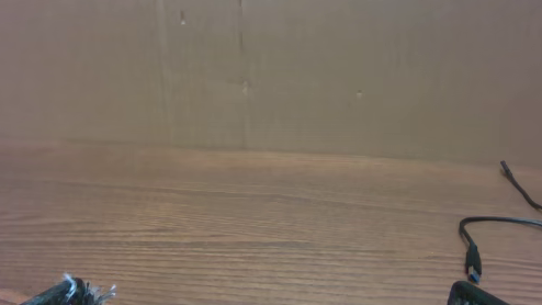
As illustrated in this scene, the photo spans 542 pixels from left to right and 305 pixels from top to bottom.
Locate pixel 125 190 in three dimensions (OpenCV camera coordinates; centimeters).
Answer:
(-21.3, 5.6, 52.1)

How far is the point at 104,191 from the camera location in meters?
0.519

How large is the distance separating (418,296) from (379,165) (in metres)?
0.286

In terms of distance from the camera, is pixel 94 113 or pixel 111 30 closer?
pixel 111 30

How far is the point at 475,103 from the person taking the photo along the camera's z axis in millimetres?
552

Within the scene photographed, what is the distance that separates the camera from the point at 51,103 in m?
0.697

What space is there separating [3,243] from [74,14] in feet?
1.324

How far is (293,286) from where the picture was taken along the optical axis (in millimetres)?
339

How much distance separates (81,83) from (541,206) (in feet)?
2.510

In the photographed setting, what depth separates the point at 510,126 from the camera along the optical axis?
1.825 ft

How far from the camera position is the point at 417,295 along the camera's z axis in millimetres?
325

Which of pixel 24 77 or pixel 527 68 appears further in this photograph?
pixel 24 77

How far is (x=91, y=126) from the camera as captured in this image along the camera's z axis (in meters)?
0.700

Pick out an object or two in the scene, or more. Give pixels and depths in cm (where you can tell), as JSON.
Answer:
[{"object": "cables", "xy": [473, 261]}, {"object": "brown cardboard wall", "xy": [278, 48], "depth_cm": 58.0}]

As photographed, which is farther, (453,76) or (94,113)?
(94,113)

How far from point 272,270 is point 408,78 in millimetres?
375

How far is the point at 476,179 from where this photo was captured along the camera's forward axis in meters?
0.533

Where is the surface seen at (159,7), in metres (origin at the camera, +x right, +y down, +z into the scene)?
(-0.181, -0.236, 0.590)
